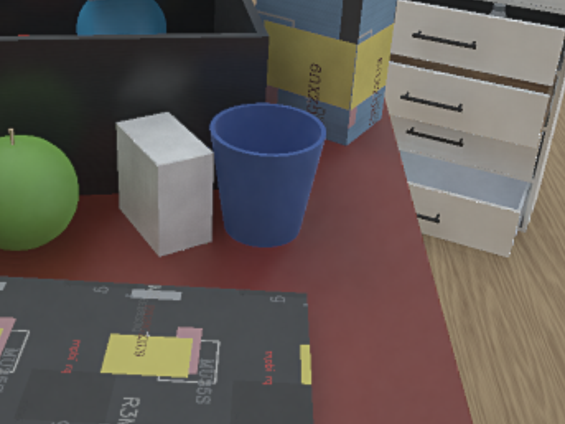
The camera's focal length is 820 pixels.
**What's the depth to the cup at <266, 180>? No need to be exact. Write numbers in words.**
fifty-one centimetres

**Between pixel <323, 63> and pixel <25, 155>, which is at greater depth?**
pixel <323, 63>

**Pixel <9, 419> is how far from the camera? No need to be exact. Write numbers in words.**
forty centimetres

